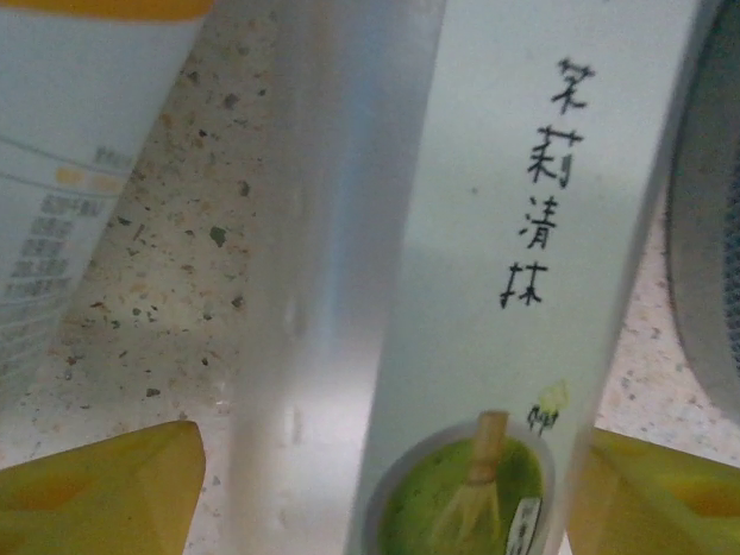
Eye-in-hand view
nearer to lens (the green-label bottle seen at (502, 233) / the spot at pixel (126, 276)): The green-label bottle seen at (502, 233).
